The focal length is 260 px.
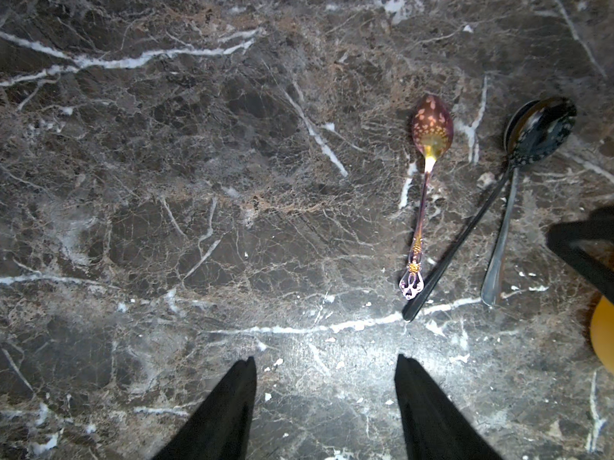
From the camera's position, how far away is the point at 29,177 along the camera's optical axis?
0.762 feet

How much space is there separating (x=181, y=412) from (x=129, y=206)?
176 millimetres

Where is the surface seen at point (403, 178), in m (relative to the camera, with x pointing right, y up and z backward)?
(0.085, 0.043, -0.220)

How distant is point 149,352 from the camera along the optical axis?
0.778 ft

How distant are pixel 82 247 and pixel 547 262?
1.341 feet

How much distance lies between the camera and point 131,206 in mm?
230

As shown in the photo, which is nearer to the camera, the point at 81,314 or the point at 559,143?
the point at 559,143

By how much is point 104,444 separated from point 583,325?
1.441ft

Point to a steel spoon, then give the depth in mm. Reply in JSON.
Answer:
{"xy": [503, 235], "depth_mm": 216}

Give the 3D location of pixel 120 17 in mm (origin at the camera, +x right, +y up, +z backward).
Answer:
(-156, 168, -222)

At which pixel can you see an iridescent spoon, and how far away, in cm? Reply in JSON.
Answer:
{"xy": [424, 194], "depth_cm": 21.2}

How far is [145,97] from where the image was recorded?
0.737 ft

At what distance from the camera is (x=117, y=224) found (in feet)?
0.76

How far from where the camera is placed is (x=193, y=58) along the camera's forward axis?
8.71 inches

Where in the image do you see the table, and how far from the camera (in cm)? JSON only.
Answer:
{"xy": [159, 199], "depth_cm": 22.9}

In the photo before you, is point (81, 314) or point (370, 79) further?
point (81, 314)

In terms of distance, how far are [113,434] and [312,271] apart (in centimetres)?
22.2

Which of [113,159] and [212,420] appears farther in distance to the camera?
[113,159]

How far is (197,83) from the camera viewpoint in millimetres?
222

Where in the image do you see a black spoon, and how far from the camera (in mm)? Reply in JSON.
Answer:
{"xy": [470, 227], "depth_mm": 216}

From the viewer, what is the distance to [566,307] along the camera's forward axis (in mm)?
221
